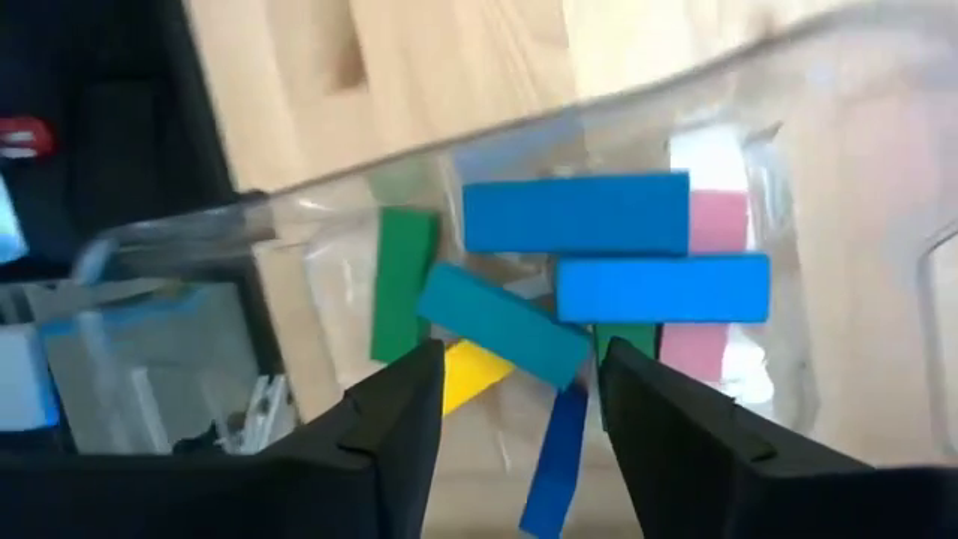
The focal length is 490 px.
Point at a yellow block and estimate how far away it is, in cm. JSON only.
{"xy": [476, 367], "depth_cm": 22.2}
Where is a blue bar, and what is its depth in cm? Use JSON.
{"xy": [699, 289], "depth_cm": 17.8}
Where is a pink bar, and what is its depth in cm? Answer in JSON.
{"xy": [693, 342], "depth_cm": 19.5}
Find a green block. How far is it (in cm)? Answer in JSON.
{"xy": [407, 225], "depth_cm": 22.3}
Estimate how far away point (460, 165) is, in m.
0.229
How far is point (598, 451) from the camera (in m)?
0.239
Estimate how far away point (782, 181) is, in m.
0.193
